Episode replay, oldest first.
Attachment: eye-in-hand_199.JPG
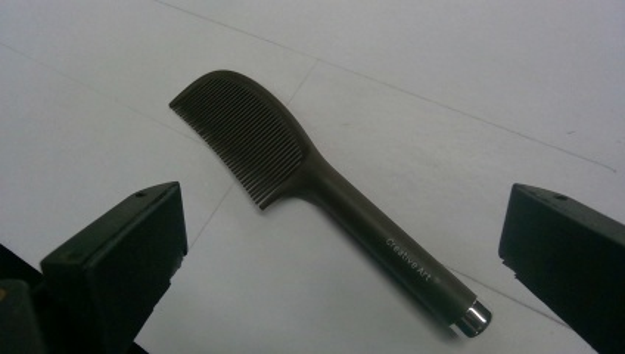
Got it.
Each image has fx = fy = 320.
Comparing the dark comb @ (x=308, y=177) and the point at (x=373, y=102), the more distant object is the point at (x=373, y=102).
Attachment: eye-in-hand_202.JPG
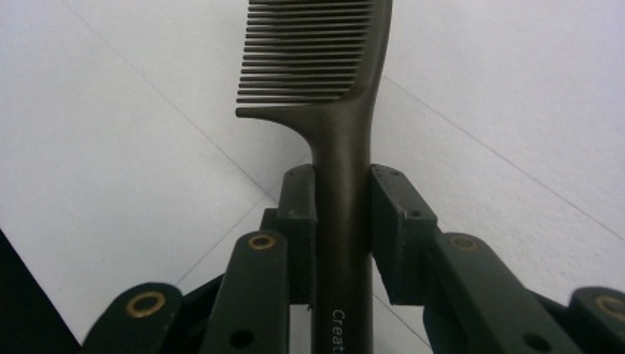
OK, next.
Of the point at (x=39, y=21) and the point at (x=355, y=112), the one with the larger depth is the point at (x=39, y=21).
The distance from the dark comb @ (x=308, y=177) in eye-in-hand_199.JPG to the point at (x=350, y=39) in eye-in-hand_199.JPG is 12 cm.
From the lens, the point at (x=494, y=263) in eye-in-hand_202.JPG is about 6 cm away.
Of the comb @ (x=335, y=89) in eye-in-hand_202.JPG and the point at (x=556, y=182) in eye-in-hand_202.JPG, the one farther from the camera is the point at (x=556, y=182) in eye-in-hand_202.JPG.
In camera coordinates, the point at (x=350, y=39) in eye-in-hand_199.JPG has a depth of 23 cm.
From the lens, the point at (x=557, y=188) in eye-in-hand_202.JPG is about 15 cm away.
